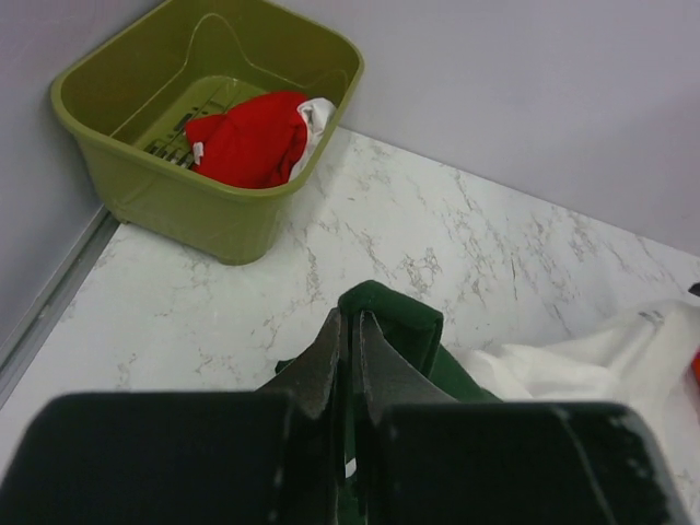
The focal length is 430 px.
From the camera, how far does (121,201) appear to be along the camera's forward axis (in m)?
0.503

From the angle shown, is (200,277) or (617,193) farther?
(617,193)

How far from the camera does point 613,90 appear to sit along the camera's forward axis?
0.671m

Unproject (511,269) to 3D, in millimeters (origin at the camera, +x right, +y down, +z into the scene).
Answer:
(262, 9, 723)

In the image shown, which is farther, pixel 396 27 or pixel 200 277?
pixel 396 27

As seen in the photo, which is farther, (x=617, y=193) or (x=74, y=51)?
(x=617, y=193)

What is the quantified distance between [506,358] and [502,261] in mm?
300

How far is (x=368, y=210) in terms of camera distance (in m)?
0.699

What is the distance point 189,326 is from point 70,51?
0.319 meters

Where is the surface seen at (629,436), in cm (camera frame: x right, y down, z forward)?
(2.1, 1.3, 3.2)

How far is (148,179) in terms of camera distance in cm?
44.2

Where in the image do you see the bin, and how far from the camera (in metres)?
[187, 209], 0.467 metres

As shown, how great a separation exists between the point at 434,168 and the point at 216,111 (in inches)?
15.79

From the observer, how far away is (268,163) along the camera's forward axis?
0.542m

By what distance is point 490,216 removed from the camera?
0.785m

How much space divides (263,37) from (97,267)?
0.432 metres

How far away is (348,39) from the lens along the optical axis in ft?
2.110

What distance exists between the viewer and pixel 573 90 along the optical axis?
26.85 inches
